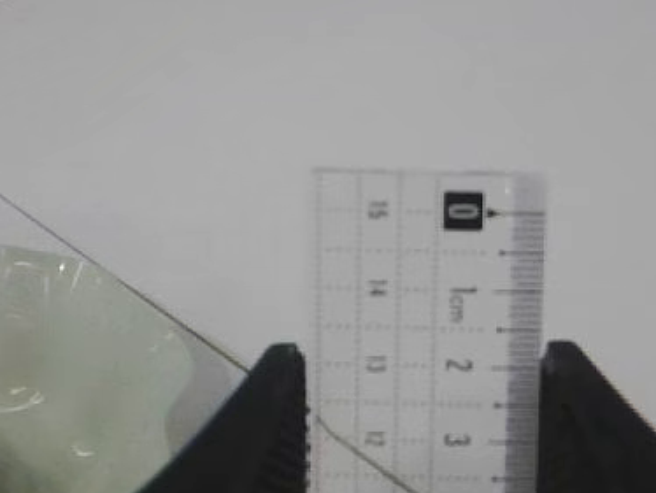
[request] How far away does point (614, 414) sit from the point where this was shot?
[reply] 0.094 m.
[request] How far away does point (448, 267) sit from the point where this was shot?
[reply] 0.121 m.
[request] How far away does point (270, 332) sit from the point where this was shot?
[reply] 0.437 m.
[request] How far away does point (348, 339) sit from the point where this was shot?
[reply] 0.125 m.
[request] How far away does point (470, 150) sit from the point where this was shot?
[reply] 0.562 m.
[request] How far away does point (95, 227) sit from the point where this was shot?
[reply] 0.511 m.
